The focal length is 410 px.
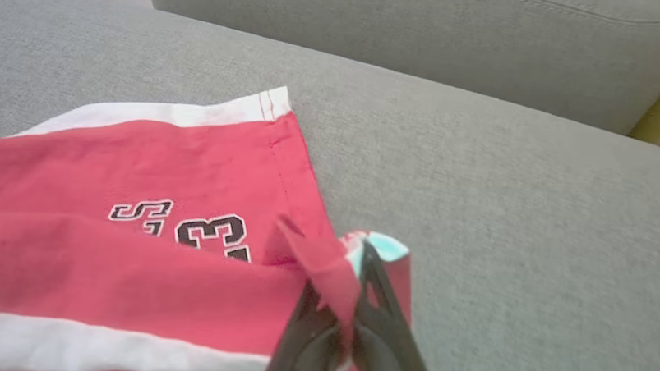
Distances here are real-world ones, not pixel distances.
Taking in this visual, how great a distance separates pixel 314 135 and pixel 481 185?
0.10 m

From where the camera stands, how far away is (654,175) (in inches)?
9.56

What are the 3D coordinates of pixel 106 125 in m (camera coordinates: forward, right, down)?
(0.224, -0.120, -0.032)

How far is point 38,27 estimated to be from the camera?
289 mm

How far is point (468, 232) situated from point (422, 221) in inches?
0.98

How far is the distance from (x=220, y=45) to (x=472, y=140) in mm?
177

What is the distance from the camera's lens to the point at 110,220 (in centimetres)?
18.9

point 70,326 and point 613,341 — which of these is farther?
point 613,341

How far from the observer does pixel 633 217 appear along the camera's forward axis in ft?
0.73

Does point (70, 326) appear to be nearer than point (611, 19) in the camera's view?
Yes

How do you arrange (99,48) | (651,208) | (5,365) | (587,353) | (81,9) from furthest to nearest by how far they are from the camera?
(81,9)
(99,48)
(651,208)
(587,353)
(5,365)

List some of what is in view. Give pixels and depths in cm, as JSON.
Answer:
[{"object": "red shorts", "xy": [62, 257], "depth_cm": 16.2}]

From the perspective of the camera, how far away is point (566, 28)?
36.9 cm

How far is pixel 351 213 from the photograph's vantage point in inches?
8.33

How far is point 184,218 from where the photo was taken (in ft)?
0.63

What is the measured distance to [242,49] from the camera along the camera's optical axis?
0.927 ft

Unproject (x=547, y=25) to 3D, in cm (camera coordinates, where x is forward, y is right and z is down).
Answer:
(37.1, 19.6, -14.4)

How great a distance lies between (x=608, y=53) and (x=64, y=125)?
0.44m
